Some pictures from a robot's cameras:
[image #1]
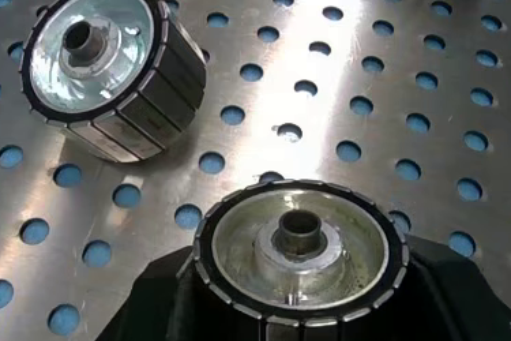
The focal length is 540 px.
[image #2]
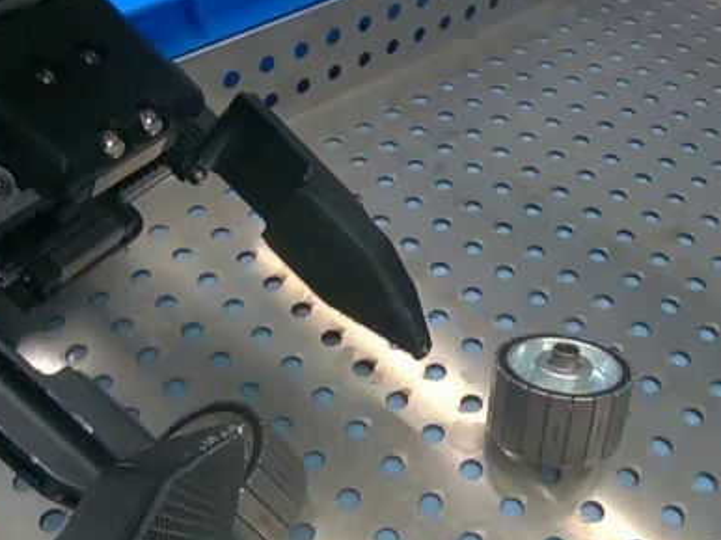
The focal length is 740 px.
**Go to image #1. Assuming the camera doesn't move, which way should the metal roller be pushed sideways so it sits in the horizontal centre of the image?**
right

